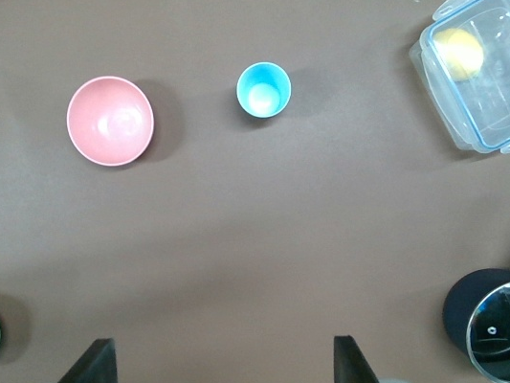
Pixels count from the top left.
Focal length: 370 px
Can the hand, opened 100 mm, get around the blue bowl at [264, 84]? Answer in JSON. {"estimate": true}
